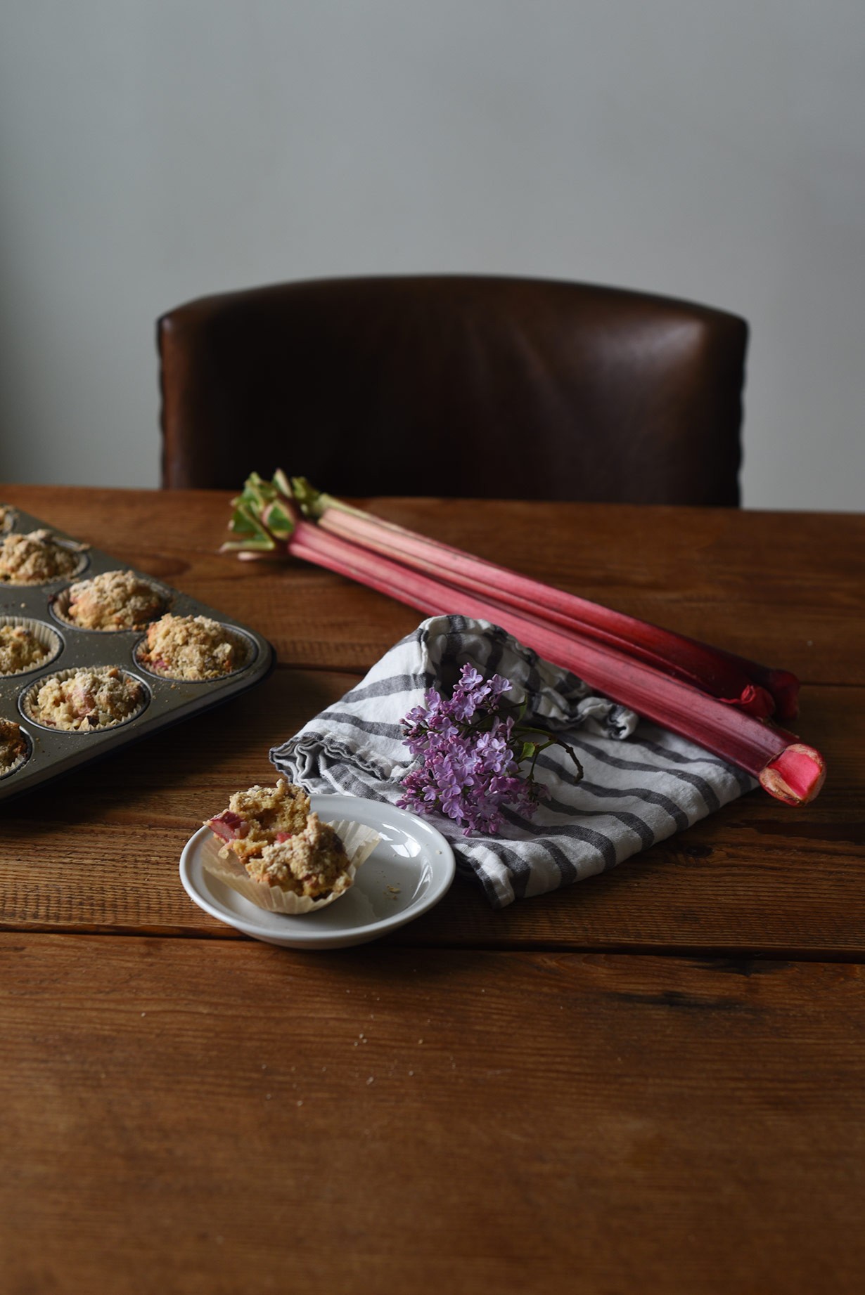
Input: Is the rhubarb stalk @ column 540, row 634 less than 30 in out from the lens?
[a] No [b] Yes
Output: a
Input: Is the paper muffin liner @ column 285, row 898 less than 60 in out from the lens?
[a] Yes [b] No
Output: a
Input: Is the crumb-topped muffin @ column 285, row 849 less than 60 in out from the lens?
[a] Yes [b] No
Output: a
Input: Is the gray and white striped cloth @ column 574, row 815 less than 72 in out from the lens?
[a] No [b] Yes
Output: b
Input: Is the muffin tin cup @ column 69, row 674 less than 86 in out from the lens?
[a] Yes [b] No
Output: a
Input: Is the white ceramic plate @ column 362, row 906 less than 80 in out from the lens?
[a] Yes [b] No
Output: a
